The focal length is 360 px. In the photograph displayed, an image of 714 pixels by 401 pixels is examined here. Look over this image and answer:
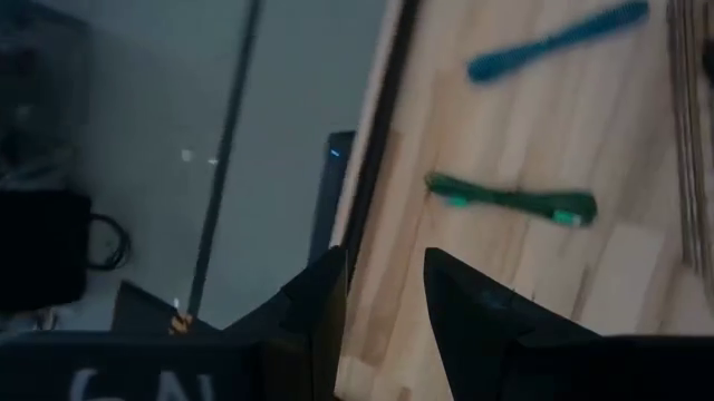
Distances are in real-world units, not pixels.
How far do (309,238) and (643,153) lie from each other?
122.5 centimetres

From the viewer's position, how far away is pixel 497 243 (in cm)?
39.4

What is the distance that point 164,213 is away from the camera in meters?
1.793

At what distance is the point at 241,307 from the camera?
159.7 cm

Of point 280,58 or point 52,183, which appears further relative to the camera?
point 52,183

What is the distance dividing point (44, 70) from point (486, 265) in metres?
2.890

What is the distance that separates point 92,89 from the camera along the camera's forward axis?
2.022 m

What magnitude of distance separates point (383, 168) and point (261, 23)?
1397 millimetres

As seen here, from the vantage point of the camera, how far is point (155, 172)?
181.8 cm

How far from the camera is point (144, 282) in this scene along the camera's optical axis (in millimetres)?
1857

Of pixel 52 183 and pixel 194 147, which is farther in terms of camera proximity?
pixel 52 183

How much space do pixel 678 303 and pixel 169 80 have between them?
2.035 meters

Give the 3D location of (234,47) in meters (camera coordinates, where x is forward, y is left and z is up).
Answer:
(1.607, 0.558, 0.702)

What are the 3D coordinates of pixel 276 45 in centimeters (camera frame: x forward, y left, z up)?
(151.5, 35.1, 67.0)

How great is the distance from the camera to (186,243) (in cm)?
173.0

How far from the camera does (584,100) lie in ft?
1.185

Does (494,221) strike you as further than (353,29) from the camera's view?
No

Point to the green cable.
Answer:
[513,201]
